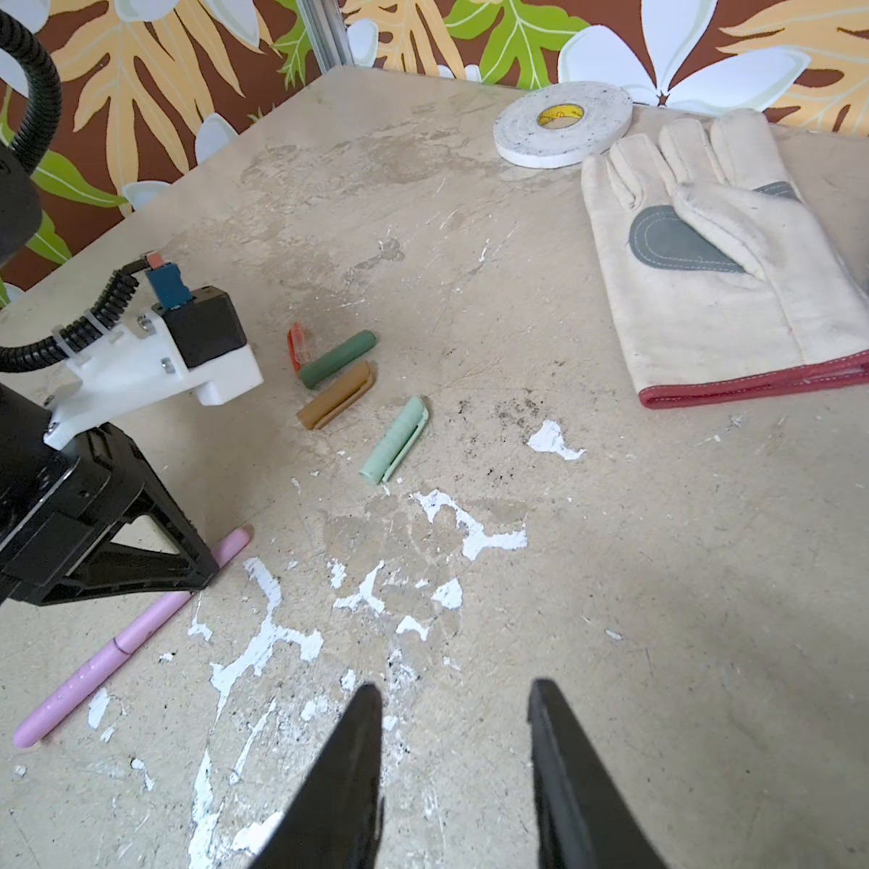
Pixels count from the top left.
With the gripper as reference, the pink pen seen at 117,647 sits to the left.
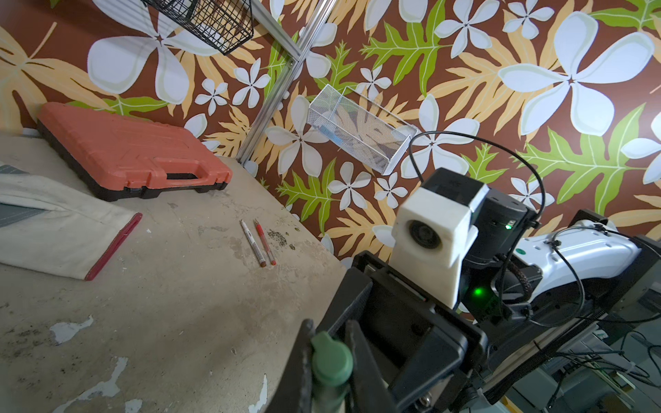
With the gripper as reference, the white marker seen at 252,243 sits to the left.
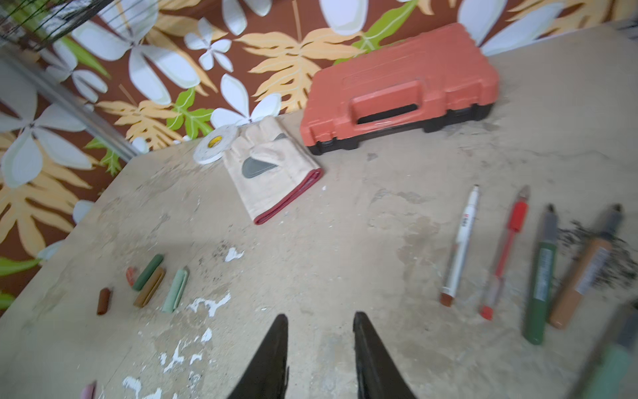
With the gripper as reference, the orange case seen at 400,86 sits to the right.
